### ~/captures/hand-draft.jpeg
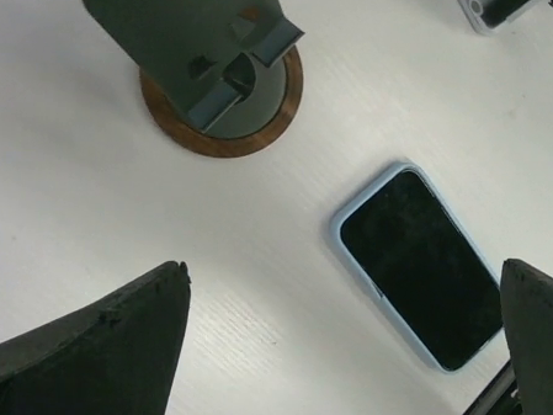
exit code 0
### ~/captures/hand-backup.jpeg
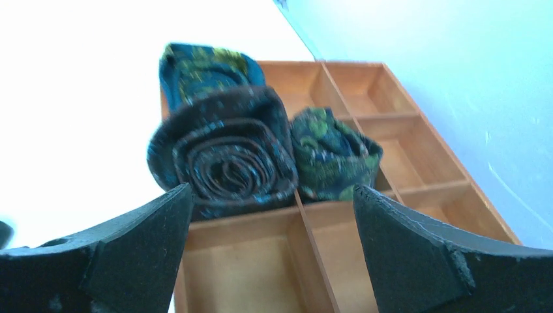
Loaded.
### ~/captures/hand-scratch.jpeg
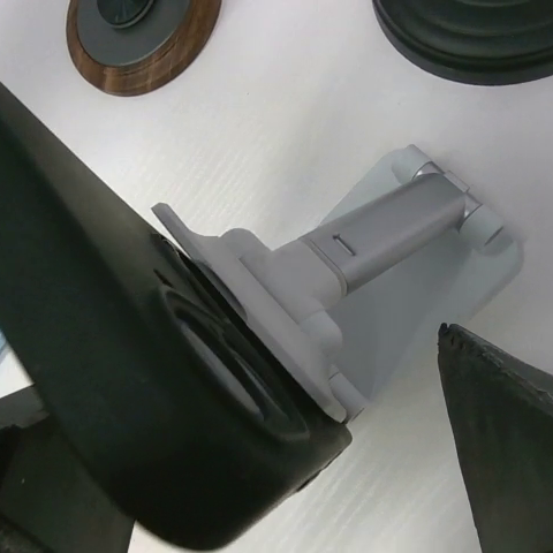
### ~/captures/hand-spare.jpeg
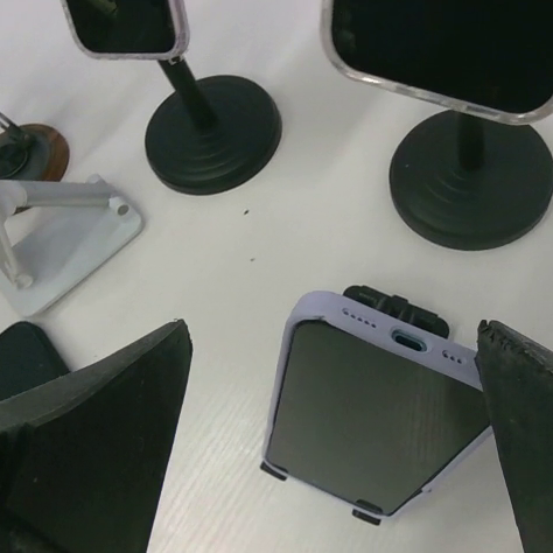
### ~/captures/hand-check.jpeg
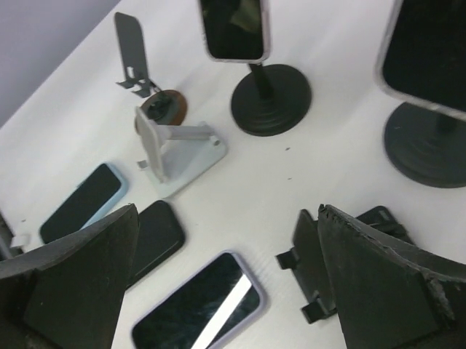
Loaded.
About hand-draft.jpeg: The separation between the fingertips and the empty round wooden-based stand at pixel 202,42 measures 0.130 meters.
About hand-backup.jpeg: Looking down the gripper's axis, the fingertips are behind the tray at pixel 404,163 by 0.108 meters.
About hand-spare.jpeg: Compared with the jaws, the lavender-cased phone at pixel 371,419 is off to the right.
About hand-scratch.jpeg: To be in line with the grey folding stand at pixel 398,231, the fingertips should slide 0.030 meters right.
